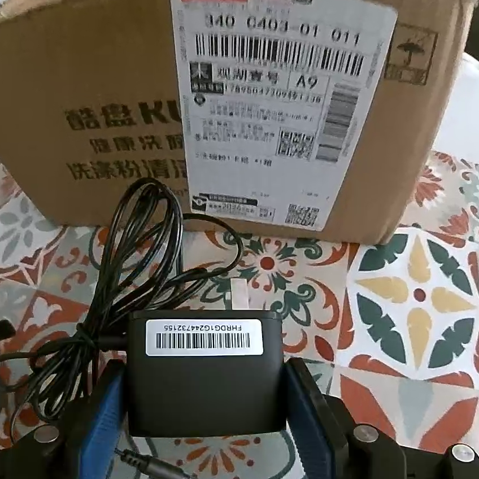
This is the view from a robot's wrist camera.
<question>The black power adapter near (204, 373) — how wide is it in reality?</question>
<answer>The true width of the black power adapter near (204, 373) is 0.050 m.</answer>
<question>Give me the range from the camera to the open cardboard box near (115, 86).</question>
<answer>In camera coordinates, the open cardboard box near (115, 86) has a depth of 0.125 m.</answer>
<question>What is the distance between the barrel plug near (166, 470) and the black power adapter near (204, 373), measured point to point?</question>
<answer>Straight-line distance, the barrel plug near (166, 470) to the black power adapter near (204, 373): 0.058 m.</answer>
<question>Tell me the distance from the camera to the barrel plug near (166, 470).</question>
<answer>In camera coordinates, the barrel plug near (166, 470) has a depth of 0.128 m.</answer>
